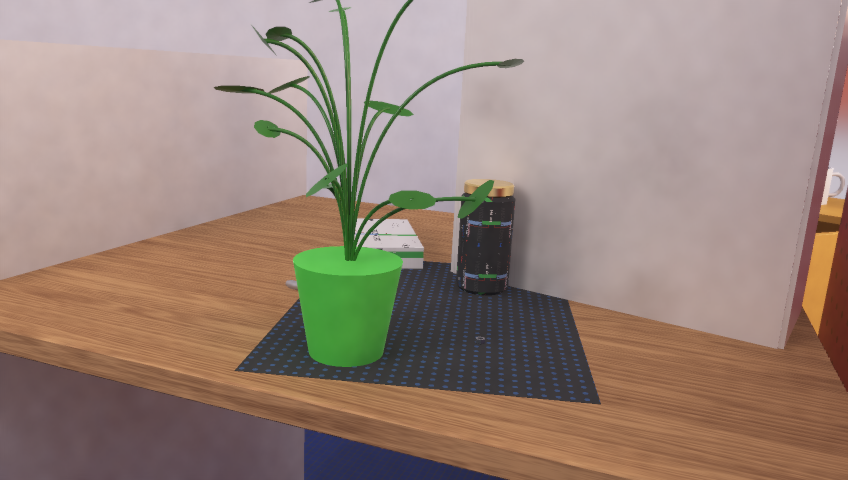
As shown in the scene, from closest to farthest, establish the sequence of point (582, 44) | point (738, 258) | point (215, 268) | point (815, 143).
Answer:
point (815, 143) → point (738, 258) → point (582, 44) → point (215, 268)

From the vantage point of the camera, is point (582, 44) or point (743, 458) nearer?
point (743, 458)

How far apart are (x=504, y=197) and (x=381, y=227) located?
12.02 inches

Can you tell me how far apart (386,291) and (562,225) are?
33.6 centimetres

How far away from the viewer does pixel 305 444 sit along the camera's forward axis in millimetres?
2009

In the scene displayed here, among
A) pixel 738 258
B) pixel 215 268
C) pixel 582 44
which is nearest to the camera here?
pixel 738 258

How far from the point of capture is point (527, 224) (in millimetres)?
942

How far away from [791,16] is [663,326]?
376 millimetres

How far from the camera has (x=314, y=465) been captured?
75.02 inches

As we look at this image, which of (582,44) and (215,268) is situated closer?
(582,44)

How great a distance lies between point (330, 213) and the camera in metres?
1.41

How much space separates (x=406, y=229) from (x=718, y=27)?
0.56 m

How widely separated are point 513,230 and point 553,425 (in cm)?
40.7

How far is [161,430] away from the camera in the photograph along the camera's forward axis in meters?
1.23

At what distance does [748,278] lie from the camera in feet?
2.60

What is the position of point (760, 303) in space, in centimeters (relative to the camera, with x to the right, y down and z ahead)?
(39.0, 7.4, 79.0)

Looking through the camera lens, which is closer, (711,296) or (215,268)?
(711,296)

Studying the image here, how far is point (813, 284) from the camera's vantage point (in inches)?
52.47

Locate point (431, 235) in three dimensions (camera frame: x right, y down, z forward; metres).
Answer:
(0.014, -0.008, 1.258)

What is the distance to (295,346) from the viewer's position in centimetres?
72.6

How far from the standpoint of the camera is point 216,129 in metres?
1.26

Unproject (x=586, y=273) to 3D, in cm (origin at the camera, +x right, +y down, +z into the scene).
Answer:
(21.6, 4.4, 90.5)

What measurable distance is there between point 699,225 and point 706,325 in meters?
0.12
